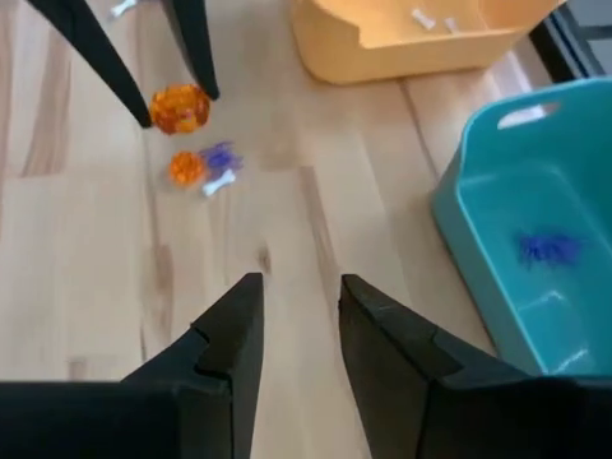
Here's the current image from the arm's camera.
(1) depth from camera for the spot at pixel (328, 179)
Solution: 307 mm
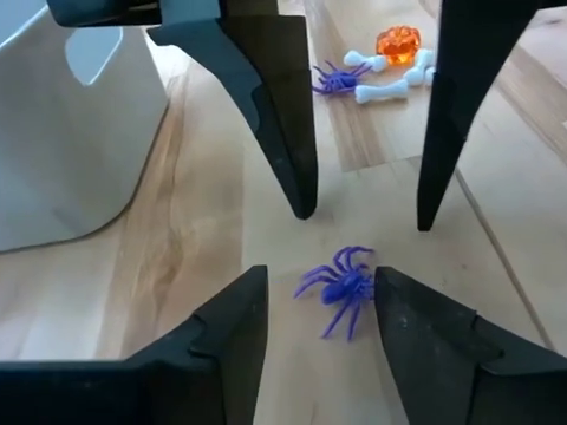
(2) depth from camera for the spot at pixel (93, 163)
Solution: 161 mm
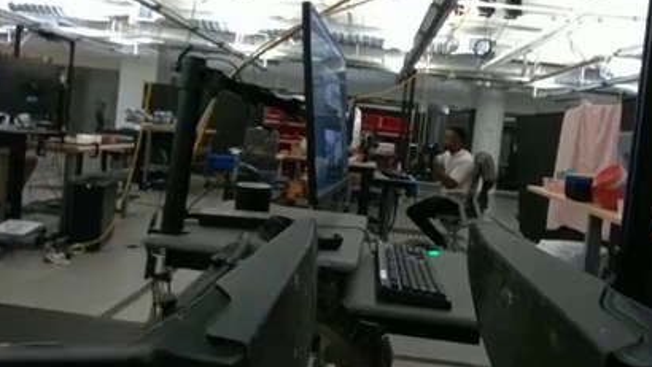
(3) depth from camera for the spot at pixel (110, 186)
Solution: 4451 mm
